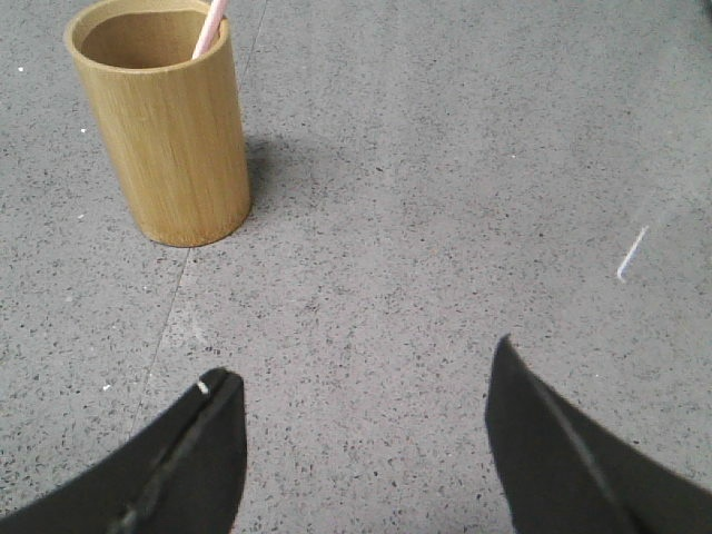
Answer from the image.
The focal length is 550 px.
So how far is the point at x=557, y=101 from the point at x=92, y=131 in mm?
387 millimetres.
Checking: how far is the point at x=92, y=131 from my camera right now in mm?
434 millimetres.
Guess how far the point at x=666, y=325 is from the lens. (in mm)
338 millimetres.
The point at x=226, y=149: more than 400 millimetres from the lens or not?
No.
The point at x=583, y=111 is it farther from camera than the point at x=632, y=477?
Yes.
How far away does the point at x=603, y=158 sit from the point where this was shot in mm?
434 millimetres.
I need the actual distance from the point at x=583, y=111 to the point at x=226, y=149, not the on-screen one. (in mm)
317 millimetres.
